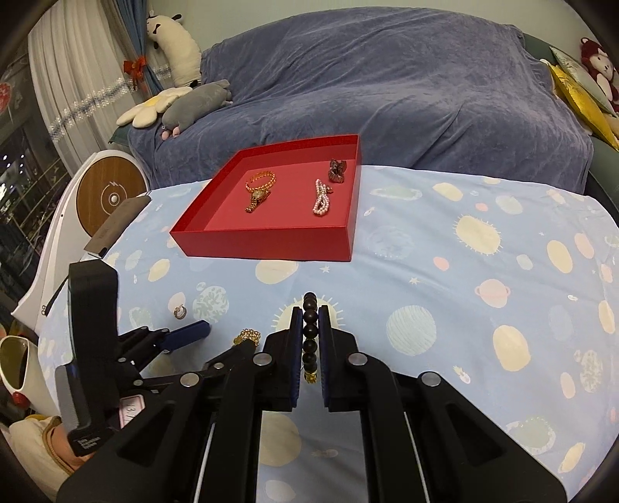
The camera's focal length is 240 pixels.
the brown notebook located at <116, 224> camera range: 0.448 m
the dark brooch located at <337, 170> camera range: 0.368 m
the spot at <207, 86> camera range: 1.009 m
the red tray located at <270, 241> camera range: 0.253 m
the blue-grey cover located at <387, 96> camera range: 0.670 m
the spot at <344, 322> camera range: 0.207 m
